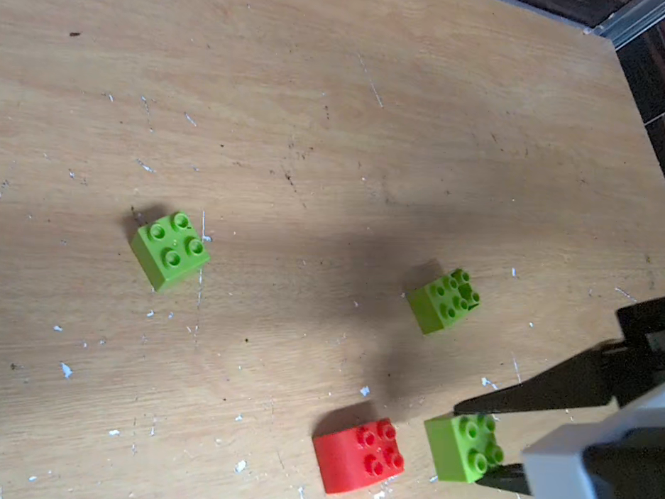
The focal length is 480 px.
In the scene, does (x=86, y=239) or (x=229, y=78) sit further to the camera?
(x=229, y=78)

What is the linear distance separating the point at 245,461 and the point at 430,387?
15.8cm

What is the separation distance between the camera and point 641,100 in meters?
0.80

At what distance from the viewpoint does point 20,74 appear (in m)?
0.26

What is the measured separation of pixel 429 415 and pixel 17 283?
28.2cm

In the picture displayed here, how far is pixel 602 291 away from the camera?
553 millimetres

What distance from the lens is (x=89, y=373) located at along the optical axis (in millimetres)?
223

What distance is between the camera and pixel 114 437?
0.22 metres

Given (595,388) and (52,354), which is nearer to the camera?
(52,354)

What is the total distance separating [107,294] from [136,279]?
0.77 inches

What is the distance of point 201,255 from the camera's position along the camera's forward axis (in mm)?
265

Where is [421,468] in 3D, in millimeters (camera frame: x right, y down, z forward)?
(58, 140, 333)

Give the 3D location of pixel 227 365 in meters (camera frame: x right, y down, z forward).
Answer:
(-0.062, 0.065, 0.273)

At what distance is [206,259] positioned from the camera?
26.9 cm

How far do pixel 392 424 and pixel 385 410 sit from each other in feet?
0.09

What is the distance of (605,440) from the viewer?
165 mm

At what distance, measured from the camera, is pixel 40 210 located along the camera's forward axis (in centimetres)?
23.8

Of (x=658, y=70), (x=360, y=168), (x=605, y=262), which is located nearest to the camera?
(x=360, y=168)

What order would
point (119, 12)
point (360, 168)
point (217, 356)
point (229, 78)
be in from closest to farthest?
1. point (217, 356)
2. point (119, 12)
3. point (229, 78)
4. point (360, 168)

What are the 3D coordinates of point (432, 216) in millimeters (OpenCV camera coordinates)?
(78, -22, 436)

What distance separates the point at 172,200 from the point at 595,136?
1.813 feet

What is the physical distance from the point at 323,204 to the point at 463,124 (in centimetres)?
20.7

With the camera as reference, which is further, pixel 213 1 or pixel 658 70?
pixel 658 70
